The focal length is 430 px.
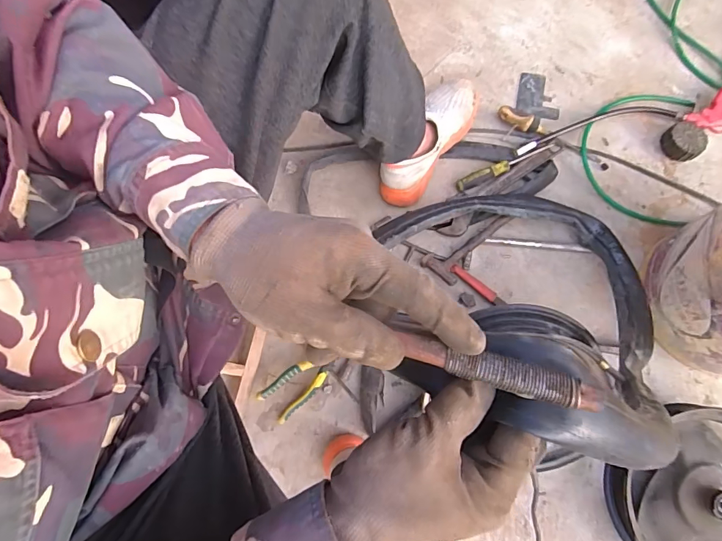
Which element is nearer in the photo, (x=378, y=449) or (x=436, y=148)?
(x=378, y=449)

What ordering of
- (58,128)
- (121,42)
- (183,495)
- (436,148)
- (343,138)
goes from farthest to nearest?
(343,138) > (436,148) > (183,495) > (121,42) > (58,128)

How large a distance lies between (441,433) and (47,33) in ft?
1.096

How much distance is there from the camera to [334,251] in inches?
9.15

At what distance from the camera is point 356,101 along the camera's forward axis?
0.539m

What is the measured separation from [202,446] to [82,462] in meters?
0.160

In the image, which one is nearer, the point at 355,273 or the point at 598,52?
the point at 355,273

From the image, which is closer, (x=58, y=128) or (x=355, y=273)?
(x=355, y=273)

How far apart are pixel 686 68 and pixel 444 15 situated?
49.7 centimetres

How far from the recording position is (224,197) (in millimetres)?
255

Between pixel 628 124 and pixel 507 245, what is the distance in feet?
1.103

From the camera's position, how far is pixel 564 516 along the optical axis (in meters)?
0.690

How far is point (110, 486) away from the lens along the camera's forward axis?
0.309m

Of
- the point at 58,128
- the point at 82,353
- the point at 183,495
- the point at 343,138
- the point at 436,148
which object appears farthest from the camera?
the point at 343,138

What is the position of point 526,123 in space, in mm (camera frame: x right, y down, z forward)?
(317, -283, 820)

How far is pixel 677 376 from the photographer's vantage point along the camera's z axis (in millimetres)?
720

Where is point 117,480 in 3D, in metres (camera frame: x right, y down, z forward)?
(-0.177, 0.152, 0.309)

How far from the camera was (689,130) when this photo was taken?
31.06 inches

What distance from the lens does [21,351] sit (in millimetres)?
179

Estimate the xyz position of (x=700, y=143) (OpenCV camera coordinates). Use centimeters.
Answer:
(62.6, -23.5, 79.2)

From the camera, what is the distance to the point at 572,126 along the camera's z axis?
80.9 cm

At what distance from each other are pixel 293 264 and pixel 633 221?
780 millimetres

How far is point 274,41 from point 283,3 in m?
0.030
